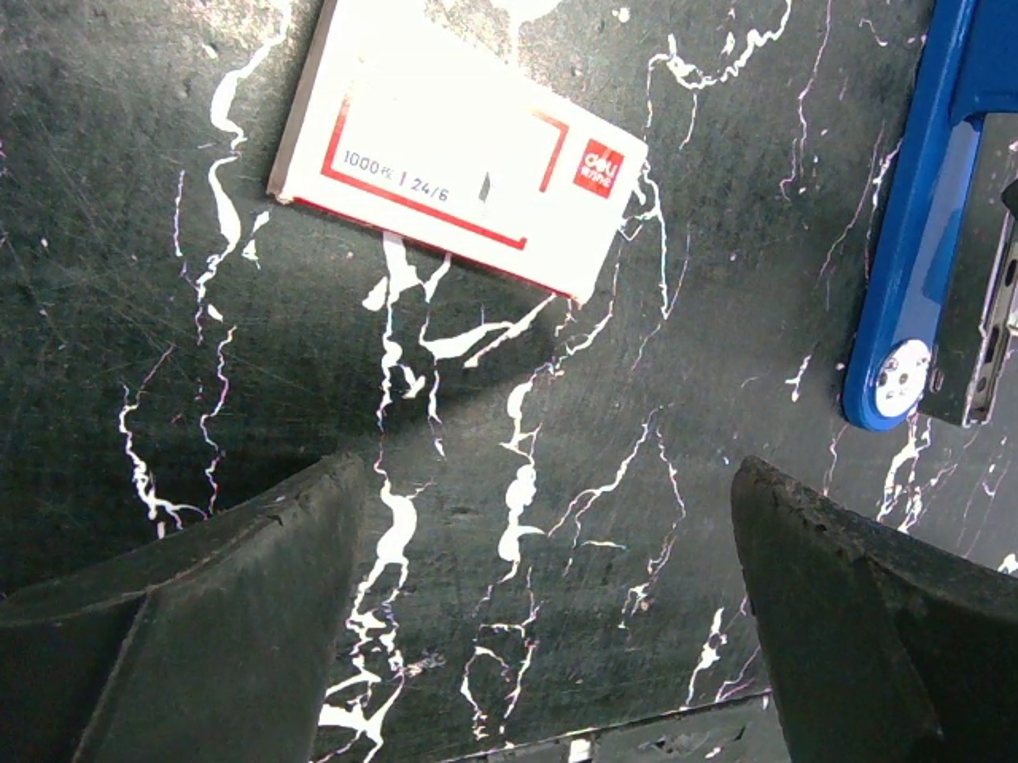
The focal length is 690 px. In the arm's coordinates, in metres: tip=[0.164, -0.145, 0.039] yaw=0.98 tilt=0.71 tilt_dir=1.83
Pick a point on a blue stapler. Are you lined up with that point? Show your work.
Blue stapler: pixel (988, 38)
Where the gripper would land if lowered vertically: (491, 423)
Gap right in the picture ~ 0.147 m
Gap up in the picture ~ 0.094 m
Picture right, in the arm's axes = (cos(yaw), sin(yaw)) = (cos(0.98), sin(0.98)) = (0.557, 0.830)
Picture up, in the arm's axes = (-sin(yaw), cos(yaw)) = (-0.830, 0.557)
Move = gap right * picture right + gap up * picture up = 0.147 * (0.557, 0.830) + 0.094 * (-0.830, 0.557) = (0.004, 0.174) m
Goal = tip + move = (0.164, -0.145) + (0.004, 0.174) = (0.168, 0.029) m
Distance to move = sqrt(0.004**2 + 0.174**2) = 0.174 m
Lined up (within 0.02 m)? 0.174 >= 0.02, so no
